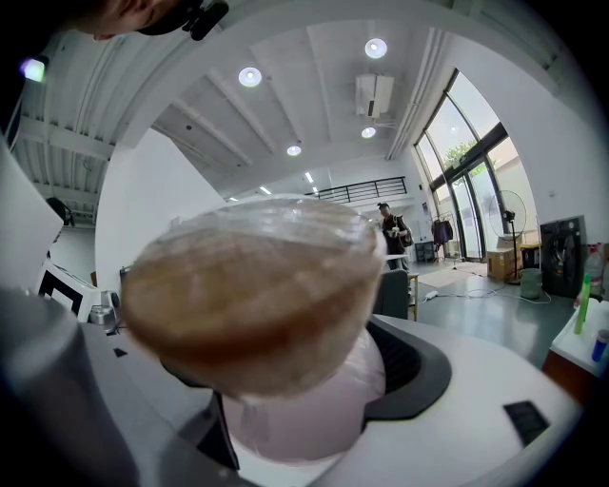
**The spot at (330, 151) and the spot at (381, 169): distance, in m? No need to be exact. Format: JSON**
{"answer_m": 1.94}

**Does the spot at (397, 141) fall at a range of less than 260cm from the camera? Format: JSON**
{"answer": false}

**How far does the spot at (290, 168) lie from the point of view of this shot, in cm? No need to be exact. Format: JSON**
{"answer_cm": 479}

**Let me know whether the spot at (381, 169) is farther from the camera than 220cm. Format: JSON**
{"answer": true}

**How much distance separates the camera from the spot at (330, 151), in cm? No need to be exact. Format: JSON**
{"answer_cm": 454}

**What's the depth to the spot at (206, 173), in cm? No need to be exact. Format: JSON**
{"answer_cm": 460}

